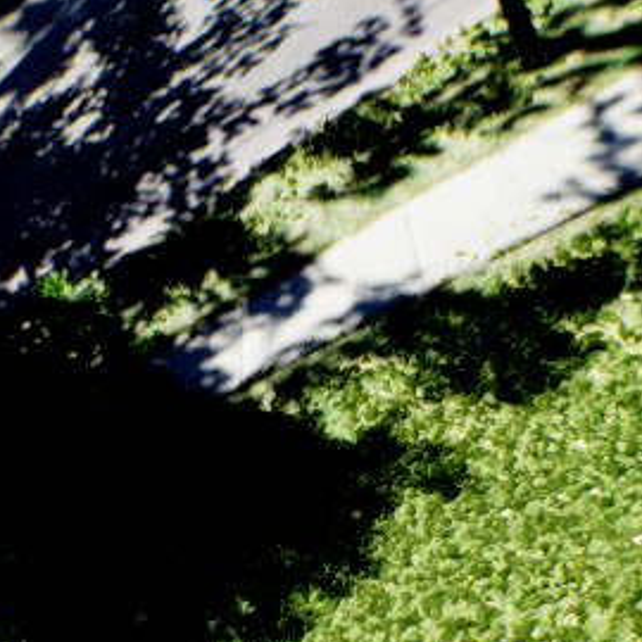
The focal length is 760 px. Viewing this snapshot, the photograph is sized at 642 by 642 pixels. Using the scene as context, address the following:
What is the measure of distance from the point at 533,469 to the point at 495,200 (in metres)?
2.62

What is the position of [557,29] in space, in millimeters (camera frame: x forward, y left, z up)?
(7317, -1991, 2358)

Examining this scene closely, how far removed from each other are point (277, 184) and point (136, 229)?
2.56 m

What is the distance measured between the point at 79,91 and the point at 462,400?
12.3 meters

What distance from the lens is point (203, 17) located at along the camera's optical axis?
13.3 meters

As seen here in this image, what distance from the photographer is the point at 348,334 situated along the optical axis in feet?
20.9

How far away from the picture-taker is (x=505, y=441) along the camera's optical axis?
15.3 ft

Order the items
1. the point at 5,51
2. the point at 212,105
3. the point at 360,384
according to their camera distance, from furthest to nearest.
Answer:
the point at 5,51 > the point at 212,105 > the point at 360,384

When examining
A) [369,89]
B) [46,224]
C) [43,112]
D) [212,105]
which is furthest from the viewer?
[43,112]

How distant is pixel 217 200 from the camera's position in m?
9.10

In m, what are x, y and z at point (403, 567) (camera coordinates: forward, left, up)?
(4.30, -0.48, -1.46)

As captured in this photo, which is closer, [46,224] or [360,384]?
[360,384]

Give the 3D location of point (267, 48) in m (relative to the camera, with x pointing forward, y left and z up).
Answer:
(11.10, 0.75, 3.44)

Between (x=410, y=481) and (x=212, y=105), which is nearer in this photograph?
(x=410, y=481)

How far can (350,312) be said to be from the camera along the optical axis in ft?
21.4

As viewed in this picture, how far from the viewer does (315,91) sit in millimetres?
9566

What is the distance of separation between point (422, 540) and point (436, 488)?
0.38m

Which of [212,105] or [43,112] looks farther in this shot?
[43,112]

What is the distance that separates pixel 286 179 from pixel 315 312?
2094 millimetres

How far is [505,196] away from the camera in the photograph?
250 inches

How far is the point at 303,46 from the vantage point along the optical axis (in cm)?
1048

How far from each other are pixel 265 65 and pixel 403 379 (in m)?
6.49

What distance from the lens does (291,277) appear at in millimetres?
7335
